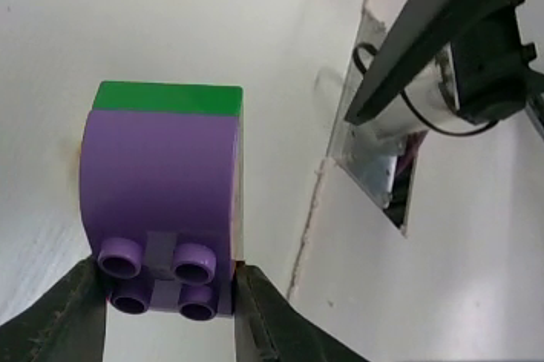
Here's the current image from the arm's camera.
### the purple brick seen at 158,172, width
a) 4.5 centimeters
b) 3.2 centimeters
b

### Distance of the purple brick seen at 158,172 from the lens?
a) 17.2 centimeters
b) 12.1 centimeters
b

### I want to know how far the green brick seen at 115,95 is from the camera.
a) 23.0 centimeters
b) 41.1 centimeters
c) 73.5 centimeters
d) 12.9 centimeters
d

